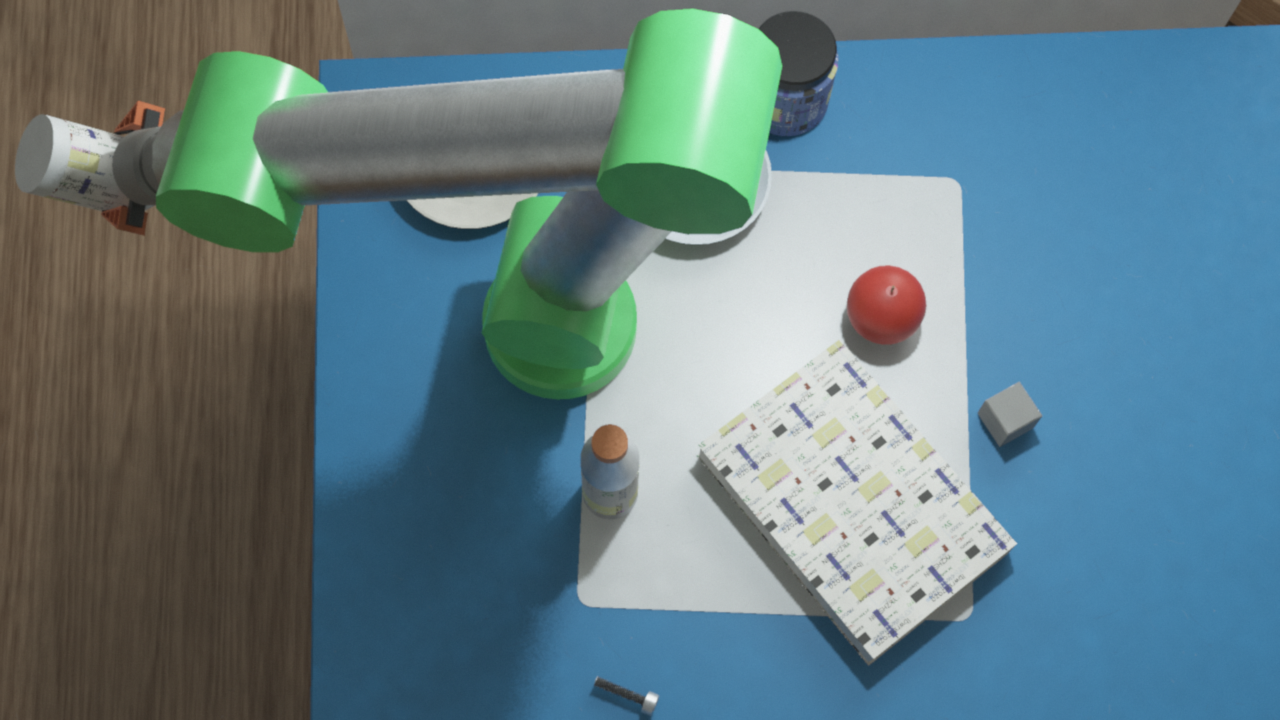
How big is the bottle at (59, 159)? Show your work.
Real size: about 8.1 cm
Edge pixels: (18, 149), (112, 173)
Apparent size = sqrt((112 - 18)^2 + (173 - 149)^2) = 97 px
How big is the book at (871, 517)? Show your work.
Real size: about 24.1 cm
Edge pixels: (768, 392), (942, 604)
Apparent size = sqrt((942 - 768)^2 + (604 - 392)^2) = 274 px
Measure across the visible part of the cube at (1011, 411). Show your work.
Real size: about 4.6 cm
Edge pixels: (988, 427), (1031, 399)
Apparent size = sqrt((1031 - 988)^2 + (427 - 399)^2) = 51 px
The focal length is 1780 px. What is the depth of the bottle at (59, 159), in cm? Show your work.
Depth = focal length * real size / apparent size = 1780 * 8.1 / 97 = 148.6 cm
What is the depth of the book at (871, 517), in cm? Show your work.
Depth = focal length * real size / apparent size = 1780 * 24.1 / 274 = 156.6 cm
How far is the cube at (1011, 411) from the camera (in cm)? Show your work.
Depth = focal length * real size / apparent size = 1780 * 4.6 / 51 = 160.5 cm
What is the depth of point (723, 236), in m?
1.662
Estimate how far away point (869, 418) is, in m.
1.597
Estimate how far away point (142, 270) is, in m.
2.504
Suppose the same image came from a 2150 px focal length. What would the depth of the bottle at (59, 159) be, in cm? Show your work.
Depth = focal length * real size / apparent size = 2150 * 8.1 / 97 = 179.5 cm
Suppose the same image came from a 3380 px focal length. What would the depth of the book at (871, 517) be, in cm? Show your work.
Depth = focal length * real size / apparent size = 3380 * 24.1 / 274 = 297.3 cm
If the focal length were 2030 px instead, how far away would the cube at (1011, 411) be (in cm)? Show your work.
Depth = focal length * real size / apparent size = 2030 * 4.6 / 51 = 183.1 cm
